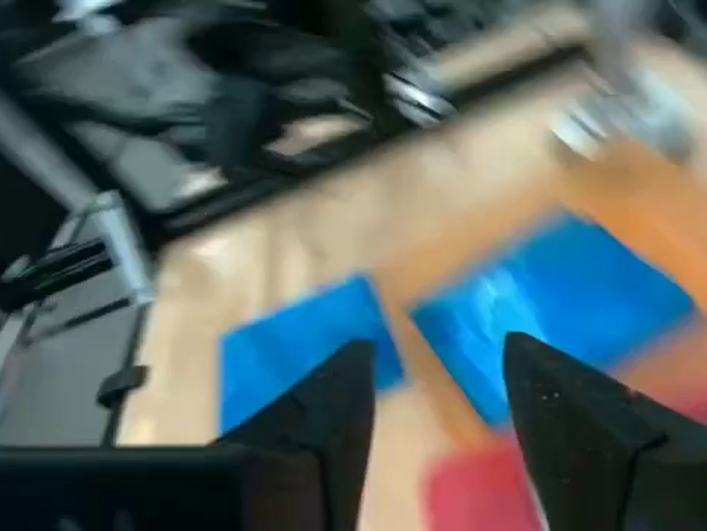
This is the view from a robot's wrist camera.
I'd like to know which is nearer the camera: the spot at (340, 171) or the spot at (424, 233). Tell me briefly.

The spot at (424, 233).

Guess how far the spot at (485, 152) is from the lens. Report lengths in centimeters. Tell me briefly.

55.0cm or so.

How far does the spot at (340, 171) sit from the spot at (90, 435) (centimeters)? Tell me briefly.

About 41.4cm.

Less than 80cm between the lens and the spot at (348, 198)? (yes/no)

yes

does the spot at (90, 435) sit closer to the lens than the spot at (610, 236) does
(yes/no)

no

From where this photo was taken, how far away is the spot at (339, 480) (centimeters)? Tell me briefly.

6.8cm, roughly.

